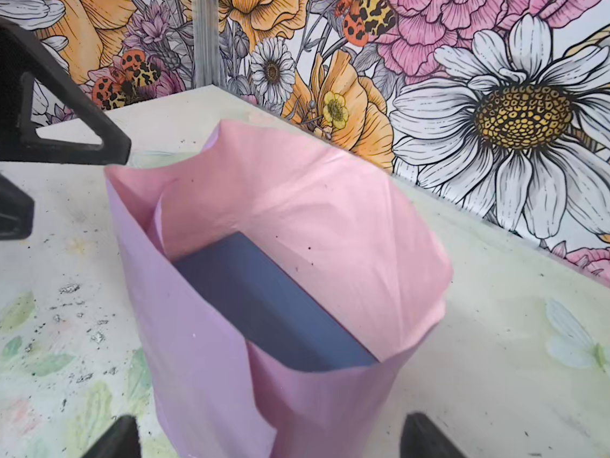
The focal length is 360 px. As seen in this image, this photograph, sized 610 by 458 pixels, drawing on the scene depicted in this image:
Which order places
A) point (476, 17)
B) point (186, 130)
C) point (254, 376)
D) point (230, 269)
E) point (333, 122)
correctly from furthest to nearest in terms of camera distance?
point (333, 122)
point (186, 130)
point (476, 17)
point (230, 269)
point (254, 376)

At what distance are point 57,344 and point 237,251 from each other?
0.215 metres

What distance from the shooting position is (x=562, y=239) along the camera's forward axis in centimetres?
51.5

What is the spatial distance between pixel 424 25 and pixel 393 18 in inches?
1.93

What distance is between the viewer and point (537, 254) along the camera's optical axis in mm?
493

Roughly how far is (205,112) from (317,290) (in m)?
0.572

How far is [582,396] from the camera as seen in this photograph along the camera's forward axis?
1.142 feet

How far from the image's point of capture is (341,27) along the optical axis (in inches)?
23.67

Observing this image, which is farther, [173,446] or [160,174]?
[173,446]

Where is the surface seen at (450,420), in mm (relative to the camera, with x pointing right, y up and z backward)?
(118, -147, -311)

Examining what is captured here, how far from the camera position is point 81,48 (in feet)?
2.052

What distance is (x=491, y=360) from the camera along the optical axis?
36.2cm

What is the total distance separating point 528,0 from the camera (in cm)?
44.0

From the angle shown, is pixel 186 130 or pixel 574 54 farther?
pixel 186 130

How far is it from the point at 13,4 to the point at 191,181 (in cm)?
60.7

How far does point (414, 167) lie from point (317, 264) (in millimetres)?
445

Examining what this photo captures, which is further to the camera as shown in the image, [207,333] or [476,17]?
[476,17]

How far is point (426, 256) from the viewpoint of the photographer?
0.166 meters

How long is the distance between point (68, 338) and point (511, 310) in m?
0.446

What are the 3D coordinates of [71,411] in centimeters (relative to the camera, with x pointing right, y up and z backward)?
(-18.1, -13.2, -26.5)

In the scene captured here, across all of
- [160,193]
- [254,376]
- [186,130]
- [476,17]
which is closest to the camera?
[254,376]

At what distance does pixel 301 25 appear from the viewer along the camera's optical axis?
2.134ft

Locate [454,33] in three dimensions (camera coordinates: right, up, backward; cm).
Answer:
(19.4, 24.2, -49.9)
